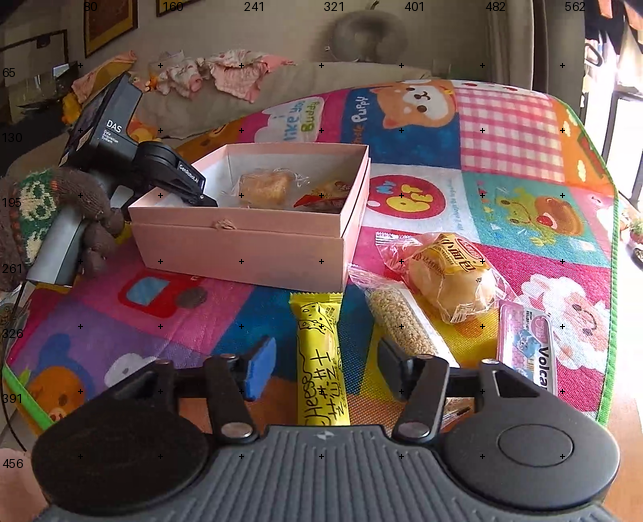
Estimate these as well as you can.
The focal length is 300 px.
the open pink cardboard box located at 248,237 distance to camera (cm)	21.1
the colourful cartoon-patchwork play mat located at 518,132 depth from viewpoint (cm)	38.8
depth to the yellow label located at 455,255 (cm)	20.5
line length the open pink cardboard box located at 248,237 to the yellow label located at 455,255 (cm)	15.1
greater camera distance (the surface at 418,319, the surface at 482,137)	surface at 482,137
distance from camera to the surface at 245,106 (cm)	109.9
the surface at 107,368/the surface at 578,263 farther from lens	surface at 578,263
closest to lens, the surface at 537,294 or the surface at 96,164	surface at 96,164
